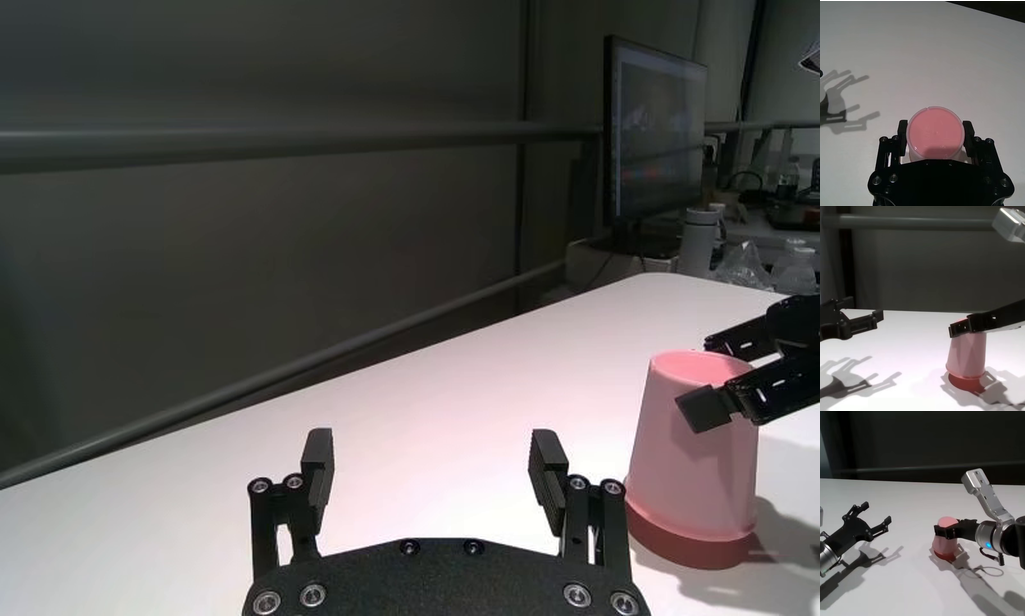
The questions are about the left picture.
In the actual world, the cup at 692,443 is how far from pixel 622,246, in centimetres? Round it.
111 centimetres.

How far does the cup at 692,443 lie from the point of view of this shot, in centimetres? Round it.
25 centimetres.

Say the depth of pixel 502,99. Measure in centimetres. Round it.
134 centimetres.

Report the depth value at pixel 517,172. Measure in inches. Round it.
57 inches.

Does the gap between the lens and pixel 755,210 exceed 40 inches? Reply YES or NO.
YES.

